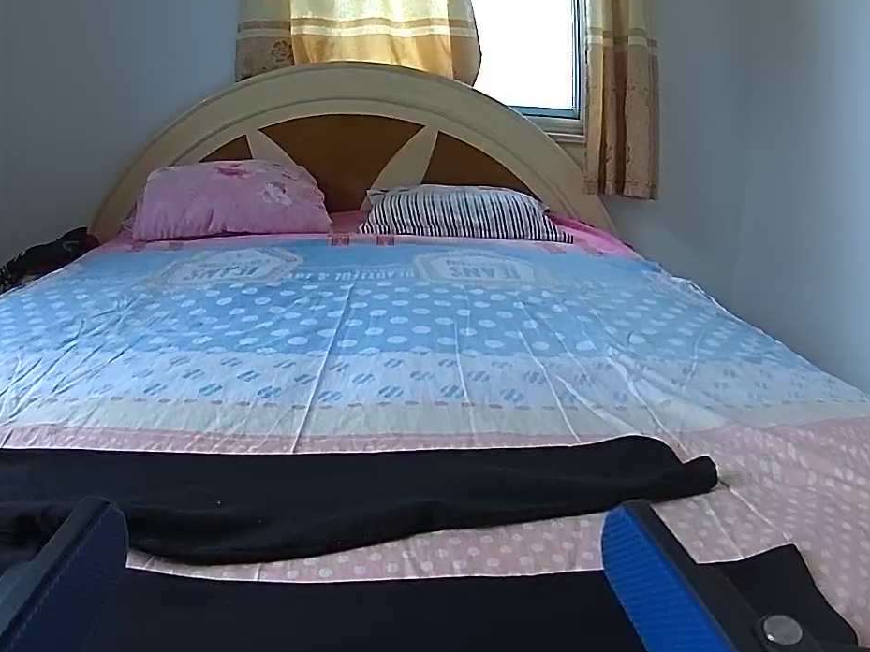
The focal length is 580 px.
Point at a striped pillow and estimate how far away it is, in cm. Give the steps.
Pixel: (431, 210)
Edge pixels: (369, 207), (546, 215)
Span in the image = sqrt((546 - 369)**2 + (215 - 207)**2) = 177 px
Real span ~ 53.6 cm
Depth = focal length * real span / span in the image = 580 * 53.6 / 177 = 175.6 cm
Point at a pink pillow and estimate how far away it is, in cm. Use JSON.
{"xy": [202, 197], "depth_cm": 159.7}
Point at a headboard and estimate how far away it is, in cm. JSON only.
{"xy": [358, 125], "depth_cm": 191.5}
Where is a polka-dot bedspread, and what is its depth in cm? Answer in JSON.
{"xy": [217, 345], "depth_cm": 85.2}
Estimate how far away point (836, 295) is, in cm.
141.3
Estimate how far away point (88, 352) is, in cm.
83.3
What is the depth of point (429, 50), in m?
1.88
